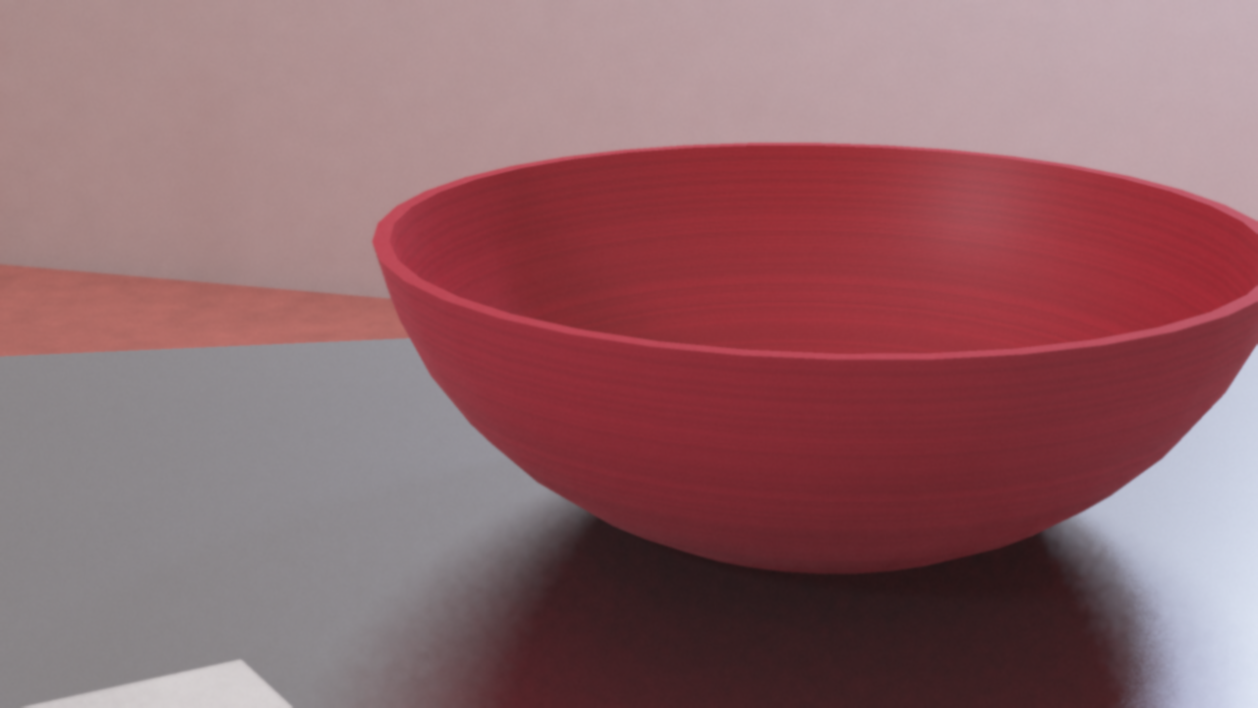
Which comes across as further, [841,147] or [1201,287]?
[841,147]

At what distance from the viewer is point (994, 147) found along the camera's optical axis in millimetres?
3221

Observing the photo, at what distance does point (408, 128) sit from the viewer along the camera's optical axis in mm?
3471

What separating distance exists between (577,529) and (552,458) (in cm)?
4.3

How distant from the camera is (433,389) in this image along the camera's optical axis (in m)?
0.50

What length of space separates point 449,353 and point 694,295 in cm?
11.3

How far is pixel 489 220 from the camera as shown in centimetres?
46.5

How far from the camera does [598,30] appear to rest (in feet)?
10.97

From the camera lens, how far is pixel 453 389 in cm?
39.5

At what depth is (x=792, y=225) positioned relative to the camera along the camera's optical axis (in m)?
0.50

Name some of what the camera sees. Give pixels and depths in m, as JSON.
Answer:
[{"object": "bowl", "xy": [829, 286], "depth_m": 0.492}]

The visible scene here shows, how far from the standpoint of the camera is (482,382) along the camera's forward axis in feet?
1.25

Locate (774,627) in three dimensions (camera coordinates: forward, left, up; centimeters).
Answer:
(38.1, -2.4, -4.4)

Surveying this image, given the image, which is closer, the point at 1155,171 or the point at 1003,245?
the point at 1003,245

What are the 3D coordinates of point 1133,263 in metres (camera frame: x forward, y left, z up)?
(0.460, -0.098, 0.018)

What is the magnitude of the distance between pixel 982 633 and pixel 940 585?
21 mm

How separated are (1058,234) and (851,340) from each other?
4.7 centimetres

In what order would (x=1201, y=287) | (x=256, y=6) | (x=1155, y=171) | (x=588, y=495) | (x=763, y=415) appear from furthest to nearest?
(x=256, y=6) > (x=1155, y=171) > (x=1201, y=287) > (x=588, y=495) > (x=763, y=415)
